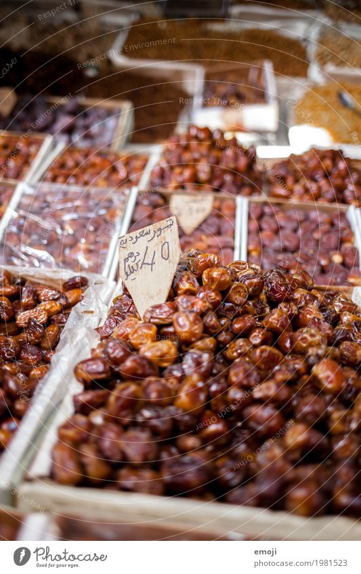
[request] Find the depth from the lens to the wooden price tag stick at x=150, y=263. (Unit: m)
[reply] 0.791 m
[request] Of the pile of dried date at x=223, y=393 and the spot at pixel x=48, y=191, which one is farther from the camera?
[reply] the spot at pixel x=48, y=191
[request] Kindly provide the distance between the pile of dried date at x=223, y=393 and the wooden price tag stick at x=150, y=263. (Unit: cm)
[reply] 19.9 cm
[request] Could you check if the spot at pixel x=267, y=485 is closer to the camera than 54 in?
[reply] yes
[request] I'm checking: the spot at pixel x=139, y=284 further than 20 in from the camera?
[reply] yes
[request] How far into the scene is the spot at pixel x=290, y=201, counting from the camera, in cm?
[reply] 114.5 cm
